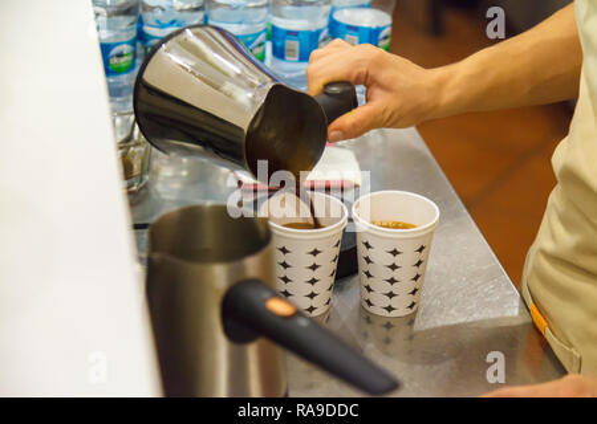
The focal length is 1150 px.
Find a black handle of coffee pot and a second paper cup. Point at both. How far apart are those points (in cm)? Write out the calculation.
Black handle of coffee pot: pixel (297, 335), depth ≈ 68.1 cm
Second paper cup: pixel (307, 248), depth ≈ 96.1 cm
Offset across the image ≈ 4.3 cm
Depth offset = 96.1 - 68.1 = 28.0 cm
Straight-line distance = √(offset across the image² + depth offset²) = √(4.3² + 28.0²) = 28.3 cm
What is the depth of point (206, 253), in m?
0.800
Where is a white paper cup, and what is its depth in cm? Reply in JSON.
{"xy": [393, 251], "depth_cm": 97.4}
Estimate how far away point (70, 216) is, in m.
0.707
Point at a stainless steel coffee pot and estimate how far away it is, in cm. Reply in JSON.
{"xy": [232, 313], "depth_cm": 72.2}
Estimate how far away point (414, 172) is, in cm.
129.4
